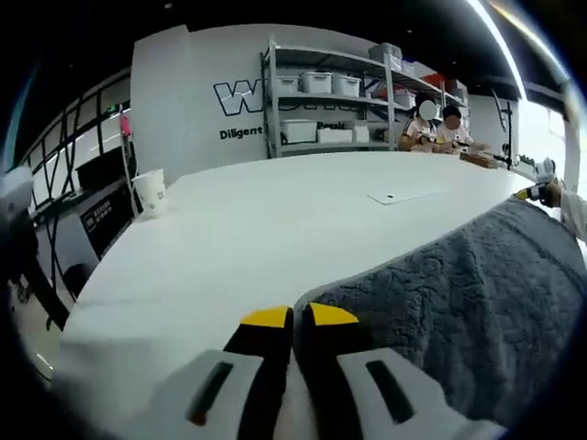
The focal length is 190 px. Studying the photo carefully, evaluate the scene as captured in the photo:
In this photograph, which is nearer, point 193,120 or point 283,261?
point 283,261

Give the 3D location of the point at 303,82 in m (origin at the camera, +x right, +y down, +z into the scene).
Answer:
(0.062, -1.498, 1.717)

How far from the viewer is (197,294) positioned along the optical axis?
0.452 ft

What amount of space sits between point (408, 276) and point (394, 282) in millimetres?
15

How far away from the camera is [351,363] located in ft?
0.184

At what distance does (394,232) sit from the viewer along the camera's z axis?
8.05 inches

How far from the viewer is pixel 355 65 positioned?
6.263ft

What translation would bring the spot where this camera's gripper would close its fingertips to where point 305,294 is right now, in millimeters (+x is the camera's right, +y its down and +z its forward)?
(9, 3, 7)

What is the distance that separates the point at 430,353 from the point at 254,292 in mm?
131

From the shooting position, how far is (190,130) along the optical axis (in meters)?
1.917

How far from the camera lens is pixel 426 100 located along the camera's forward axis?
1.169 m

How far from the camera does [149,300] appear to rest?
4.91 inches

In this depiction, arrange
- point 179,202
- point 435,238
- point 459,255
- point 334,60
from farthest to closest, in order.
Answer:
point 334,60 > point 179,202 > point 435,238 > point 459,255

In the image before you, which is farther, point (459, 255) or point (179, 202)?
point (179, 202)

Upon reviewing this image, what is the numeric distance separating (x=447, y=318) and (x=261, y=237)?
0.643 feet

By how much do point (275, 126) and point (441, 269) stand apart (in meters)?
1.870

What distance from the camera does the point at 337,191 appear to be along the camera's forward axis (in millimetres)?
346

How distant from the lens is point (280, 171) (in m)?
0.530

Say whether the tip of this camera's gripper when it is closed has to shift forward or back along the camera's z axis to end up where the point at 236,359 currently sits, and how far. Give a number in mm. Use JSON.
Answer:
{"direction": "back", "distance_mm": 66}

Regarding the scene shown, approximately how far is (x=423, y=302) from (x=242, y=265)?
155 mm

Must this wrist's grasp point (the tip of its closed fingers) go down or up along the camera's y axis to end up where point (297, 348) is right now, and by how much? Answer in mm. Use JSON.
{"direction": "down", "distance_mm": 20}

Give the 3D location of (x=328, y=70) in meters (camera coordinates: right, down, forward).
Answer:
(0.444, -2.125, 2.117)

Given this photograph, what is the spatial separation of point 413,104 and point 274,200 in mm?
3064

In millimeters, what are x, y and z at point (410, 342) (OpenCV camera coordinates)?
(65, 70, 81)

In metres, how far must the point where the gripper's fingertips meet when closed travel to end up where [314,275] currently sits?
0.034

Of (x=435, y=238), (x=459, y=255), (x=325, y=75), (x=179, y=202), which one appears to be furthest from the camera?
(x=325, y=75)
